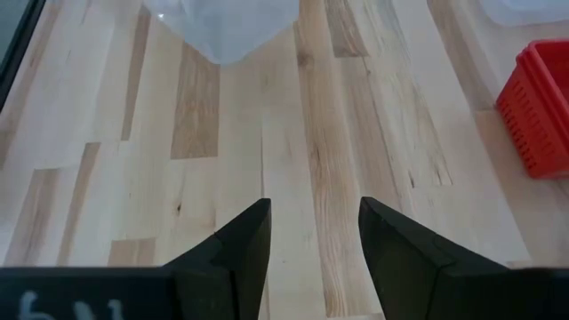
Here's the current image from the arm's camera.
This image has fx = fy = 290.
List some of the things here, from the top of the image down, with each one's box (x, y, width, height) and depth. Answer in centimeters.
- white plastic bag: [144, 0, 155, 64]; 35.6 cm
- red plastic basket: [497, 39, 72, 140]; 24.6 cm

